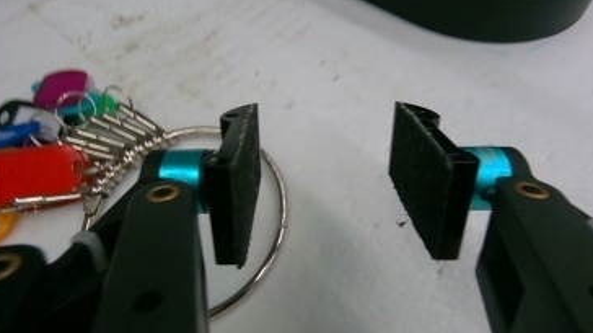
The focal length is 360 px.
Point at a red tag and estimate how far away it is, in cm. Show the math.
Pixel: (21, 173)
Edges: (16, 150), (25, 196)
Size in pixels = sqrt((25 - 16)^2 + (196 - 150)^2) = 47 px
Actual size ≈ 2.0 cm
Depth = focal length * actual size / size in pixels = 360 * 2.0 / 47 = 15.3 cm
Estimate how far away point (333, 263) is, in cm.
13.6
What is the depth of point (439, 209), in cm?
8.5
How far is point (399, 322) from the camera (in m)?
0.12
